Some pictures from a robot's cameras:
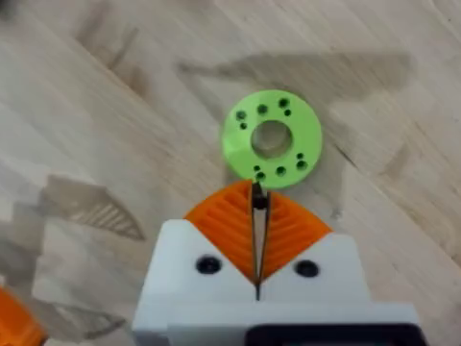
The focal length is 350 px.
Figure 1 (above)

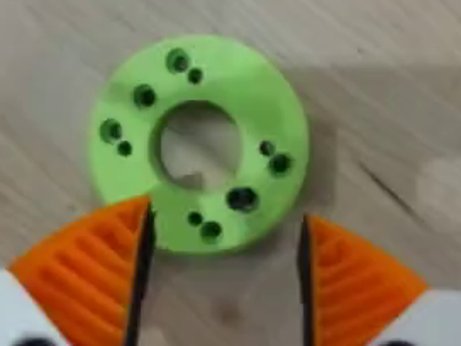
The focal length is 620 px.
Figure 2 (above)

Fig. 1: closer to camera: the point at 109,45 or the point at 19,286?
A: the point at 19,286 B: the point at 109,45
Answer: B
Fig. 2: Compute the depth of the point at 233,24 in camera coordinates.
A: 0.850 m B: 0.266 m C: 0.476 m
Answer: B
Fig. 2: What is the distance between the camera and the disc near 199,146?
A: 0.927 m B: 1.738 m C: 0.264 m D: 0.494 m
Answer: C
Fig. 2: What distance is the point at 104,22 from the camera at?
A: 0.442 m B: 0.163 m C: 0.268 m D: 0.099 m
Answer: C
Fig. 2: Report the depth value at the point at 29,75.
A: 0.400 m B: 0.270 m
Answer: B
